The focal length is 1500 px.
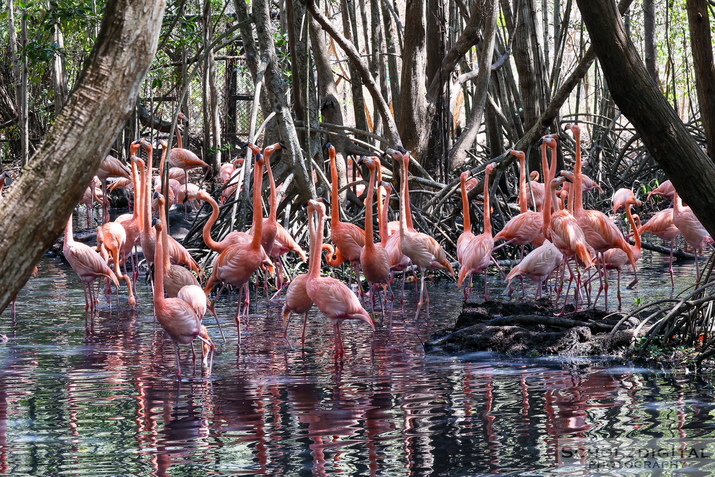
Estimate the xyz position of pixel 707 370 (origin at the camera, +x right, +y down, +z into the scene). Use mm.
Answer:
(2118, 801, 9078)

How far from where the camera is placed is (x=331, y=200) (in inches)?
647

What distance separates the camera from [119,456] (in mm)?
6941

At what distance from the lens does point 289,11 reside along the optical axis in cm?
1515

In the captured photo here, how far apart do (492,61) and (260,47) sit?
11964mm

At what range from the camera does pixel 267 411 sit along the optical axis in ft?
27.3

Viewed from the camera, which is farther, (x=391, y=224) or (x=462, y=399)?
(x=391, y=224)

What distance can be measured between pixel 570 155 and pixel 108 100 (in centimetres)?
2461

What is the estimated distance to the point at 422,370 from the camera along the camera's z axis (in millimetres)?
9992

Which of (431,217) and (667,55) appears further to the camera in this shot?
(667,55)

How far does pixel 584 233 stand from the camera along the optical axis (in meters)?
14.1

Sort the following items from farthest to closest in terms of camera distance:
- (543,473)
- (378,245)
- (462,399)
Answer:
(378,245)
(462,399)
(543,473)

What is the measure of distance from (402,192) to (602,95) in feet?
61.8

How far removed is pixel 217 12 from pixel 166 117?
37.3ft

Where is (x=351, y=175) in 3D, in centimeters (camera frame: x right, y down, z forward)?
(-12, -127, 3030)

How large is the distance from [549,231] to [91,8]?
1199 cm

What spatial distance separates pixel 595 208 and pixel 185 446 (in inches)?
800

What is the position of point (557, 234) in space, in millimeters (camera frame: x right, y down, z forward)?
(1791, -35, 13445)

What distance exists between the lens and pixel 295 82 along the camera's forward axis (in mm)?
16422

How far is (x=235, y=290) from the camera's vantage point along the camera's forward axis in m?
17.8

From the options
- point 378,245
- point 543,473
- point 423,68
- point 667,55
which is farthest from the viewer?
point 667,55

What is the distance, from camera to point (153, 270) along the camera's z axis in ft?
56.4

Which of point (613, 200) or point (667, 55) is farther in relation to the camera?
point (667, 55)
